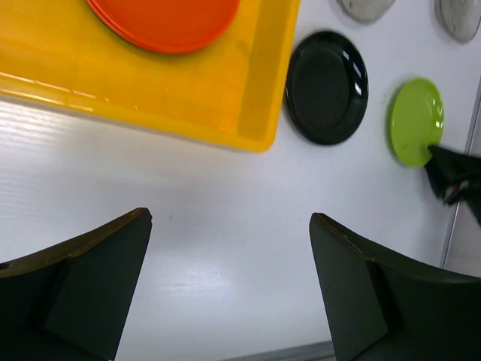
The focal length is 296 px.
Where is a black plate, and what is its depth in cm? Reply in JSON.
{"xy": [327, 86], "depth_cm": 40.3}
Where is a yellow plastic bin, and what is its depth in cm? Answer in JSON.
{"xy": [151, 90], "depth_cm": 29.4}
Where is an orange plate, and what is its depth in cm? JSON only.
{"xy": [169, 22], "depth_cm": 27.6}
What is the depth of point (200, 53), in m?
0.314
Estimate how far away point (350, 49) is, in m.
0.402
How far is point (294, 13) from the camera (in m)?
0.297
